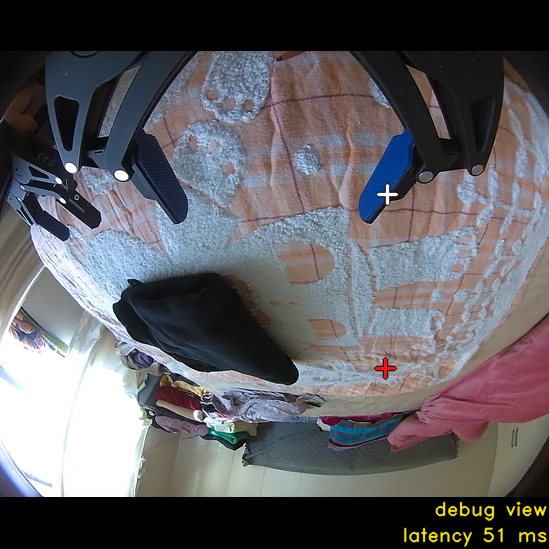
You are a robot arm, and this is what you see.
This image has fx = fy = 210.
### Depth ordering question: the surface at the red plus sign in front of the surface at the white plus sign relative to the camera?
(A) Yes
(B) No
B

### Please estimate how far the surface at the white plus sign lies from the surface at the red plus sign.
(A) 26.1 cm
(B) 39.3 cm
B

